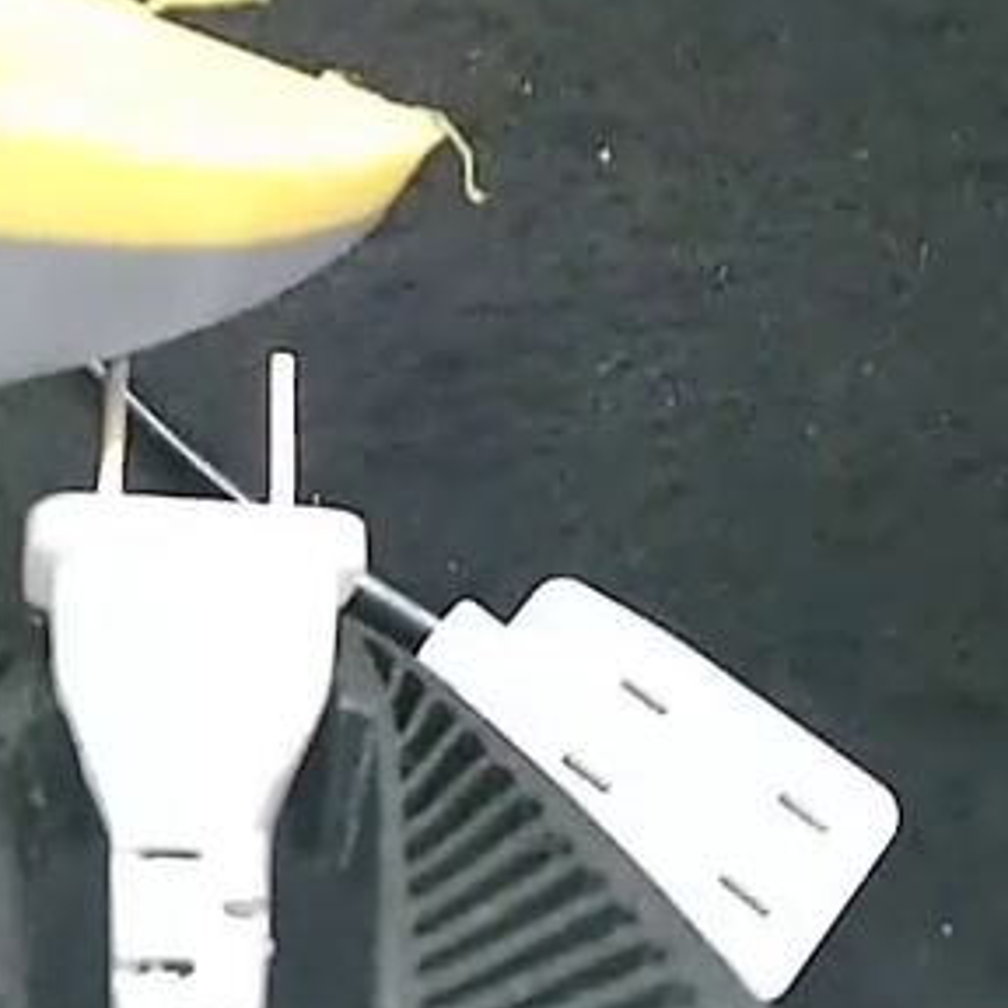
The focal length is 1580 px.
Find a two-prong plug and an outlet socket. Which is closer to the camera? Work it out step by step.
Two-prong plug: at (187, 792), depth ≈ 11.5 cm
Outlet socket: at (673, 778), depth ≈ 18.6 cm
Compare the depths: 11.5 < 18.6
Closer: two-prong plug
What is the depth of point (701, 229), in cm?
23.2
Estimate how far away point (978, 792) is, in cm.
20.4
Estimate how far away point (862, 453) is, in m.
0.221
